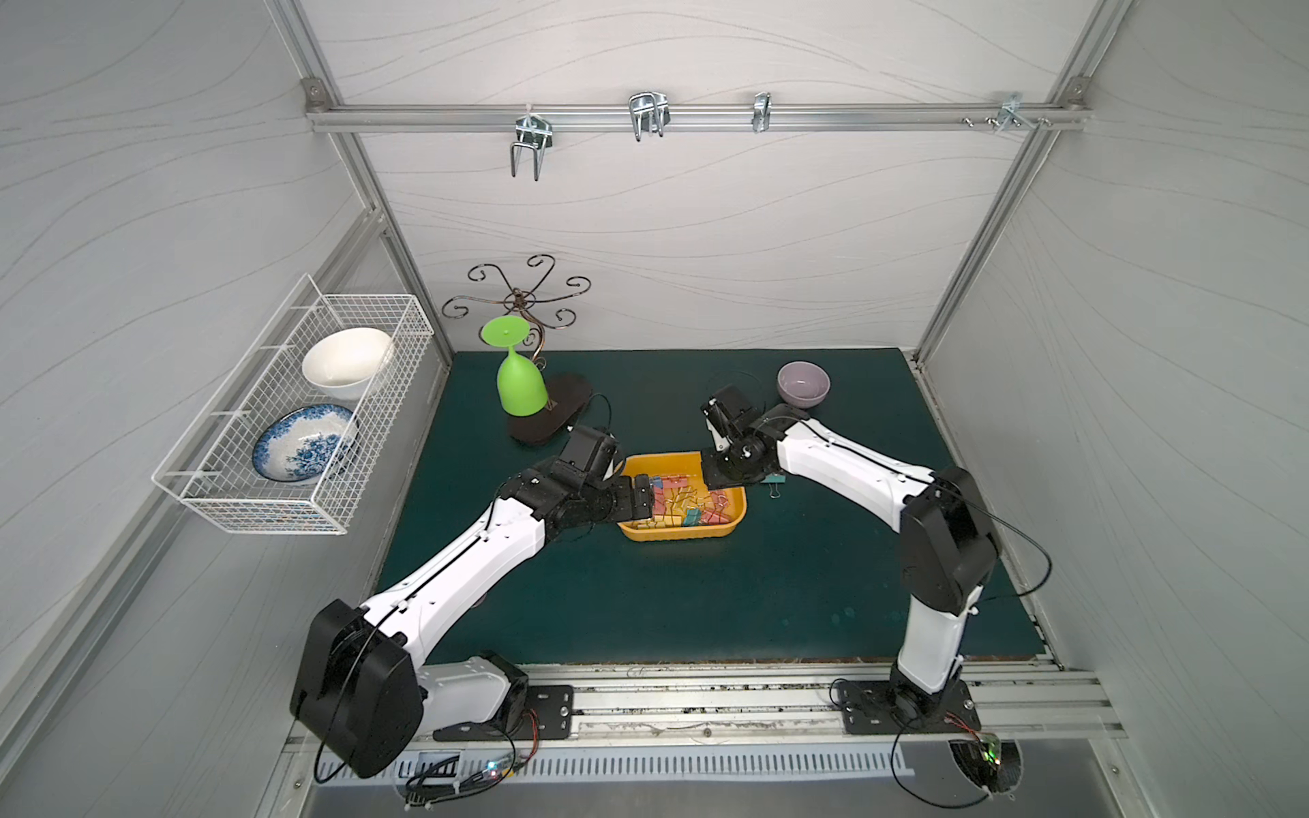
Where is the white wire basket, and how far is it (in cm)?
(304, 424), 65.5 cm
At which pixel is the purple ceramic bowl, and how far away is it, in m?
(802, 384), 1.149 m
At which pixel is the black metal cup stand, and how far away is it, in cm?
(567, 394), 113.9 cm
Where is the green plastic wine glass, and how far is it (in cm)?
(523, 390), 87.0 cm
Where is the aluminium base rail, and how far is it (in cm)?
(712, 709), 76.0 cm
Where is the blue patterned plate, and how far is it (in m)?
(298, 442), 0.659 m
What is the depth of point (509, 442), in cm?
108.0
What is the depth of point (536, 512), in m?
0.548
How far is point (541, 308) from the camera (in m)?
0.874
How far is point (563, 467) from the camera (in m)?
0.633
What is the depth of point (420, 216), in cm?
97.8
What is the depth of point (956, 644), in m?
0.585
